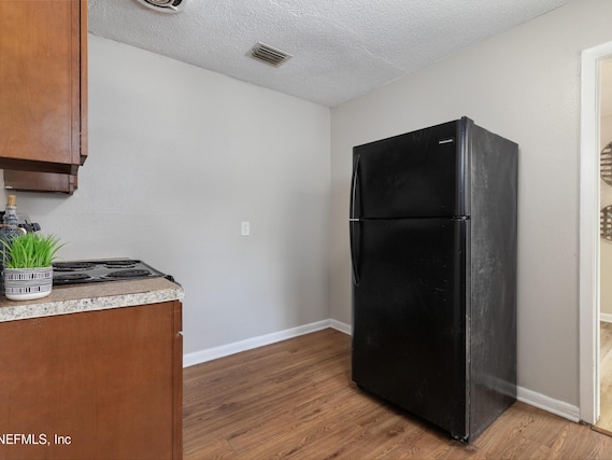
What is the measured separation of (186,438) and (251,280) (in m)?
1.39

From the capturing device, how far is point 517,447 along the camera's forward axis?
1.61m

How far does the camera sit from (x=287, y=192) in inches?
123

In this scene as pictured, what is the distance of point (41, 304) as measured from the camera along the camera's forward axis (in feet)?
2.77

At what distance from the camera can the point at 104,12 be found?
73.4 inches

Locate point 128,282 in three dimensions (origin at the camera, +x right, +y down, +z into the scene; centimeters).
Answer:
(-69, 20, 117)

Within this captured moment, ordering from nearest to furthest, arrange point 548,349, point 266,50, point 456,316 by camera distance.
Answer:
point 456,316 < point 548,349 < point 266,50

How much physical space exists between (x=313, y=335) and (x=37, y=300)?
264 centimetres

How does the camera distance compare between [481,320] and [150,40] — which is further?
[150,40]

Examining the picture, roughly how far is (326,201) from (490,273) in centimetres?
194

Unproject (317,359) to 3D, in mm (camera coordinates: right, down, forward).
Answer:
(98, 1111, 2641)

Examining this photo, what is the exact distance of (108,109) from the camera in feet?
7.01

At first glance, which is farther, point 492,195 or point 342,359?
point 342,359

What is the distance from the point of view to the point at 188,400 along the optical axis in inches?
79.3

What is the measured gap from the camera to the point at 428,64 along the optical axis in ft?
8.29

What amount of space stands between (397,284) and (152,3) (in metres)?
2.21

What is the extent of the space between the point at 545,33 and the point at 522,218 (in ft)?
3.78

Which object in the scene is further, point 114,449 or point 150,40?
point 150,40

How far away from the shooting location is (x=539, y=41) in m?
1.98

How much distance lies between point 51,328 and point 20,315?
0.08m

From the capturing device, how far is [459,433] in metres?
1.61

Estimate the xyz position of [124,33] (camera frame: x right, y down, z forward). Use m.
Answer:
(-1.26, -1.35, 2.08)

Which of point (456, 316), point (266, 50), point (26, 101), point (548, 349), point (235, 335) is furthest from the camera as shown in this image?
point (235, 335)
